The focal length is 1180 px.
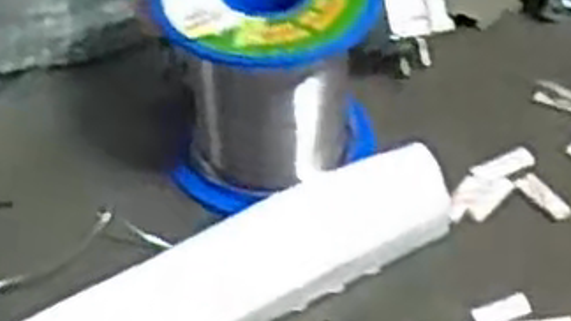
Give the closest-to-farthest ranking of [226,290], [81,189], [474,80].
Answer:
1. [226,290]
2. [81,189]
3. [474,80]

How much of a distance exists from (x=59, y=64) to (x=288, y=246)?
11.5 centimetres

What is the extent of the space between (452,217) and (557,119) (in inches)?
2.41

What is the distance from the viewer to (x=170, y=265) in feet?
1.06

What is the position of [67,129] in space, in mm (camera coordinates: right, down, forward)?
(-71, -10, 390)

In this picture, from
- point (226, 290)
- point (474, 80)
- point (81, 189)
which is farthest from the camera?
point (474, 80)

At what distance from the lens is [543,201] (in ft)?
1.21

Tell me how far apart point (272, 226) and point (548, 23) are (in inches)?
6.12

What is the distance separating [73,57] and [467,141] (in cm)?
13.6

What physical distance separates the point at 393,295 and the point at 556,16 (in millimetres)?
147

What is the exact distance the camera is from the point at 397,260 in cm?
35.5

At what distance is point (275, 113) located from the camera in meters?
0.36

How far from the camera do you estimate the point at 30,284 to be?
0.34 metres

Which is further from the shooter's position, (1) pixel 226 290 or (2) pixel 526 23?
(2) pixel 526 23

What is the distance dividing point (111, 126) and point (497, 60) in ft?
0.46

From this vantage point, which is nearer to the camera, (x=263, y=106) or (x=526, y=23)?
(x=263, y=106)

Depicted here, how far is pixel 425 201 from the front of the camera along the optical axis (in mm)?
352

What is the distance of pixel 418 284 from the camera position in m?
0.35

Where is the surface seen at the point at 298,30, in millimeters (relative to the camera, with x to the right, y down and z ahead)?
(4, -36, 333)

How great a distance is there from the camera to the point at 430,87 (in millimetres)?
411

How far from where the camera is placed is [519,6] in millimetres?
438

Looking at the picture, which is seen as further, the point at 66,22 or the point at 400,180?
the point at 66,22

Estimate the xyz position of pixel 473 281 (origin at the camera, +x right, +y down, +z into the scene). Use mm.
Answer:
(55, 36, 347)
